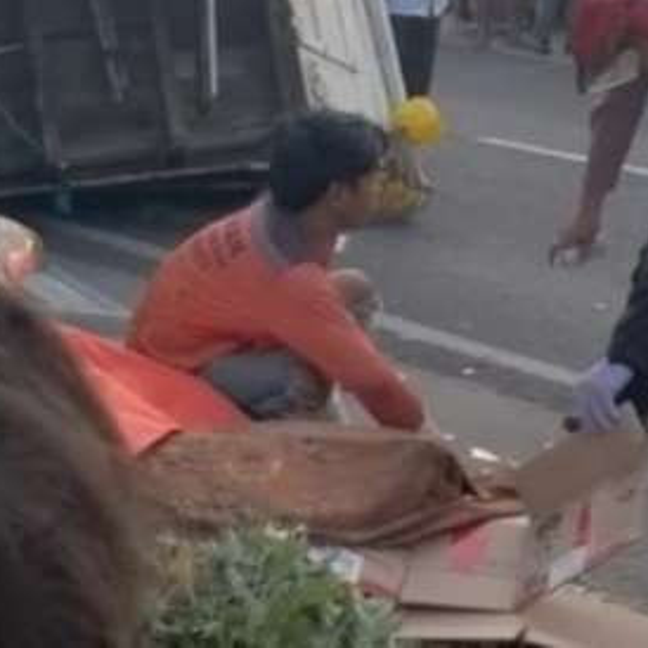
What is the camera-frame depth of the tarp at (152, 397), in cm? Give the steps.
Edge pixels: (62, 337), (248, 422)
Real size parallel to the image plane ≈ 35.6 cm
Size in the image = √((248 - 62)² + (422 - 337)²) = 205 px
Focal length ≈ 3510 px
Depth = focal length · real size / size in the image = 3510 · 35.6 / 205 = 609.5 cm
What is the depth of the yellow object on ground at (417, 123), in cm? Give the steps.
Edge pixels: (391, 121), (443, 121)
Real size parallel to the image plane ≈ 16.1 cm
Size in the image = 443 - 391 = 52 px
Depth = focal length · real size / size in the image = 3510 · 16.1 / 52 = 1086.8 cm
